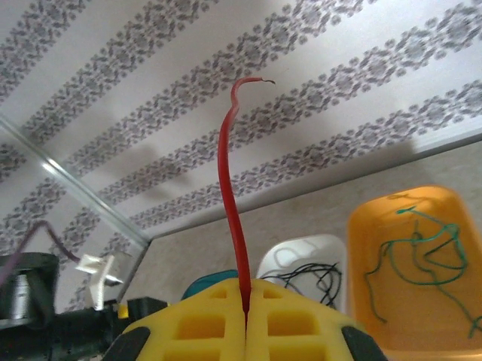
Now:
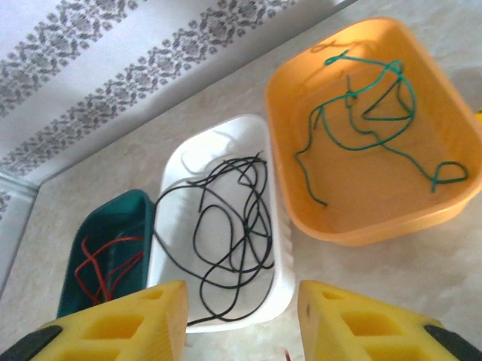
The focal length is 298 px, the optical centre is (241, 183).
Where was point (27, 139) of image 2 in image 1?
[156, 205]
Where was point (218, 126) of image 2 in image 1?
[307, 238]
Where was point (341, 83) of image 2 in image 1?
[410, 224]
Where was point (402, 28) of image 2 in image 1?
[459, 201]
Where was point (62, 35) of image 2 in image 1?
[206, 147]
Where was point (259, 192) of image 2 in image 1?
[332, 296]
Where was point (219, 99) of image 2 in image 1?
[309, 209]
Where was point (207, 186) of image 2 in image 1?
[290, 281]
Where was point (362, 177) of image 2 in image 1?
[417, 308]
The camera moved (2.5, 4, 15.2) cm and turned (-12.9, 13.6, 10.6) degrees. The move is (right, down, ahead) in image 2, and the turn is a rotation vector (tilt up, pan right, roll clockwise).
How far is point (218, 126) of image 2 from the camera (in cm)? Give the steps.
In image 1: (307, 238)
Lens distortion: small
With the camera's turn undone = (307, 238) rotated by (12.9, -13.6, -10.6) degrees = (237, 164)
Disparity in y = 164 - 126 = 38 px
Pixels from centre = 164 - 183 = -19 px
Depth = (focal length * move down - pixels from centre * move ahead) / disparity = (298 * 4 - (-19) * 15.2) / 38 = (1192 - (-288.8)) / 38 = 1480.8 / 38 = 39.0 cm
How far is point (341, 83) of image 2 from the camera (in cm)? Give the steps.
In image 1: (410, 224)
Lens distortion: small
With the camera's turn undone = (410, 224) rotated by (12.9, -13.6, -10.6) degrees = (325, 133)
Disparity in y = 133 - 83 = 50 px
Pixels from centre = 133 - 183 = -50 px
Depth = (focal length * move down - pixels from centre * move ahead) / disparity = (298 * 4 - (-50) * 15.2) / 50 = (1192 - (-760)) / 50 = 1952 / 50 = 39.0 cm
